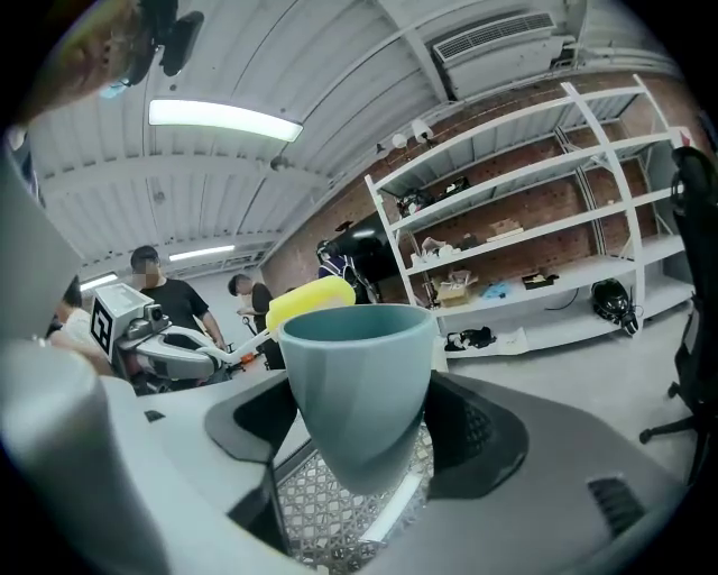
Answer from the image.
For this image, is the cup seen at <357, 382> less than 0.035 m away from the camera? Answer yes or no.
No.
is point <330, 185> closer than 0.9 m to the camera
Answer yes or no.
No.
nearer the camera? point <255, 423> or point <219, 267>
point <255, 423>
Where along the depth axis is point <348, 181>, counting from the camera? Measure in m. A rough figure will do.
2.2
